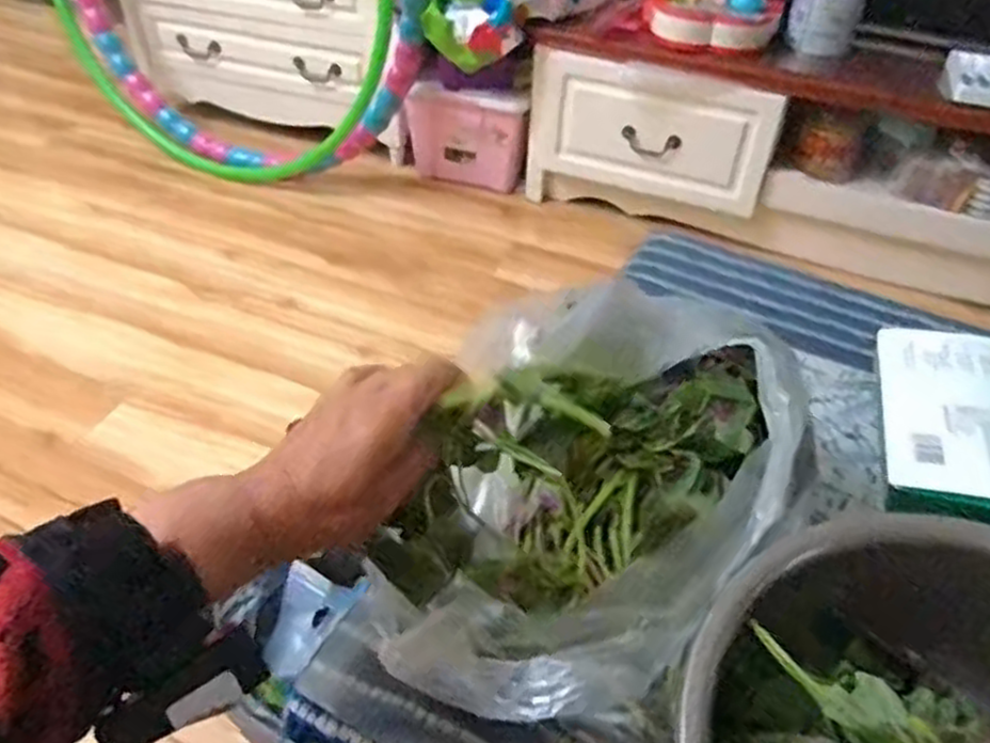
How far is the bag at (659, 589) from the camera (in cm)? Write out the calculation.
Edges: (636, 284), (509, 722)
True size ~ 27.2 cm
Apparent size = sqrt((636 - 509)**2 + (722 - 284)**2) = 456 px
Focal length ~ 790 px
Distance = focal length * true size / apparent size = 790 * 27.2 / 456 = 47.1 cm
